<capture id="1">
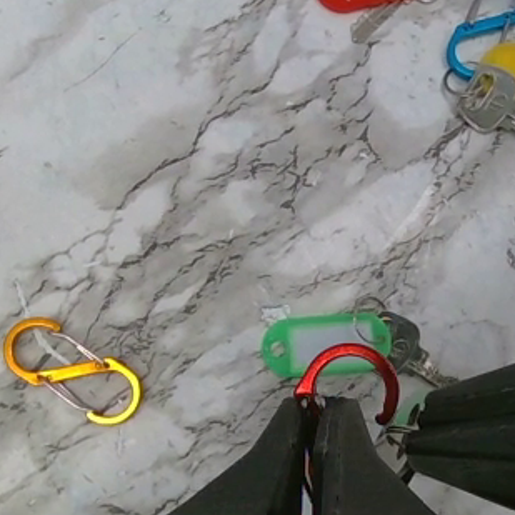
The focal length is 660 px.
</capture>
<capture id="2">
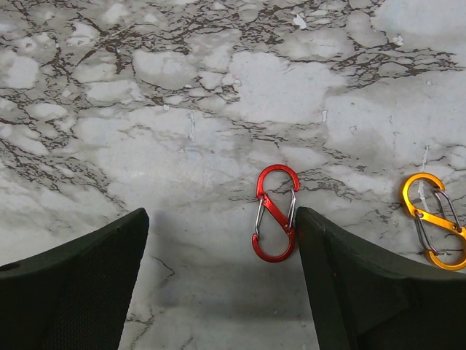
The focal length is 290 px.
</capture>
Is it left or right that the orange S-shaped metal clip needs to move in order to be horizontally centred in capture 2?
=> left
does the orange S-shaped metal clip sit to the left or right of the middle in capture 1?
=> left
